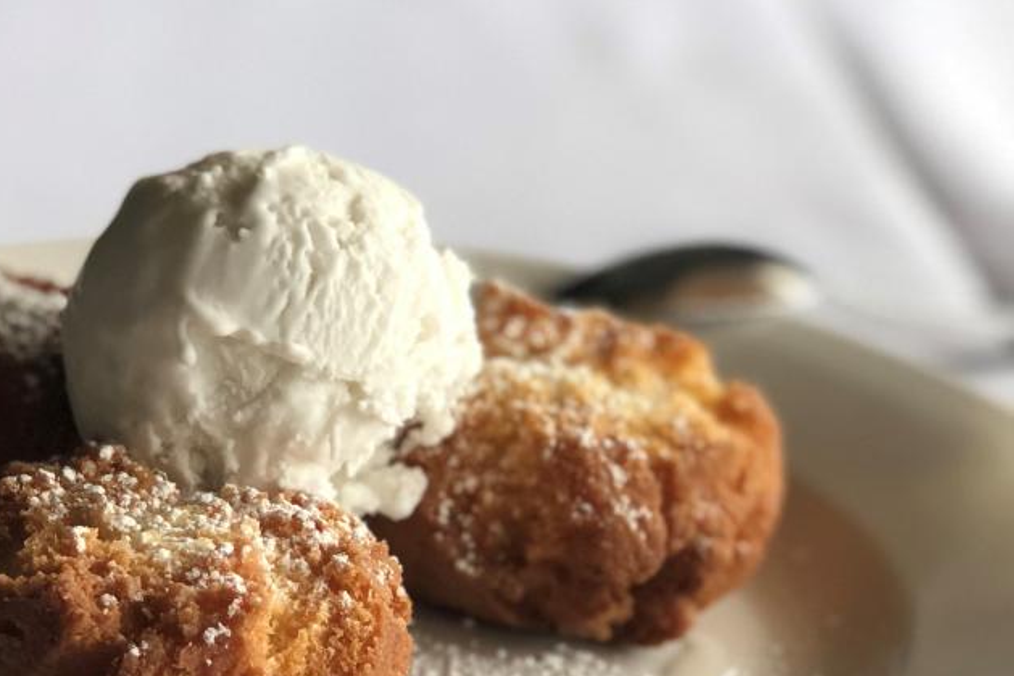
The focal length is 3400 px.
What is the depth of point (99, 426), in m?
0.46
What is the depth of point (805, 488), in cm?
50.9
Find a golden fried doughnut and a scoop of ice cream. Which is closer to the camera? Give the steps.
Golden fried doughnut: pixel (166, 638), depth ≈ 40.6 cm
Scoop of ice cream: pixel (270, 328), depth ≈ 45.5 cm
Depths: 40.6 < 45.5
Closer: golden fried doughnut
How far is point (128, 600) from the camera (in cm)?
41.0
